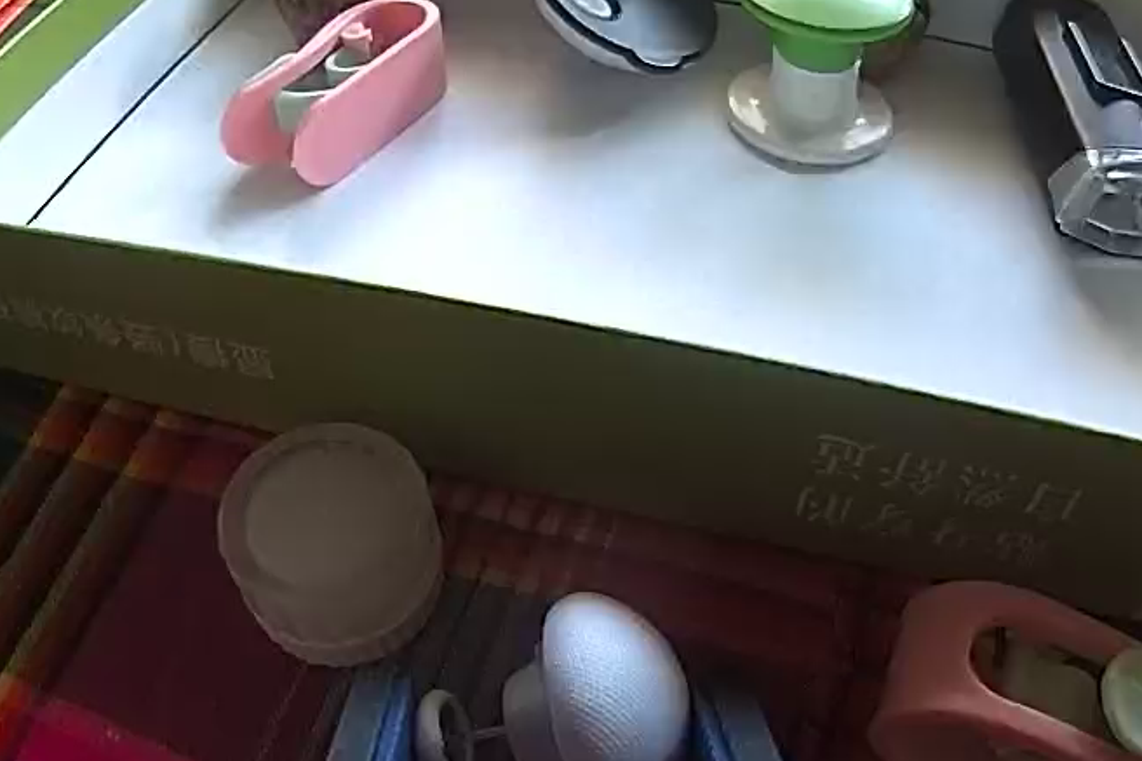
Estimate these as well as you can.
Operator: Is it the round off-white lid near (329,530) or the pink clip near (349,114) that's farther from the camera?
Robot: The pink clip
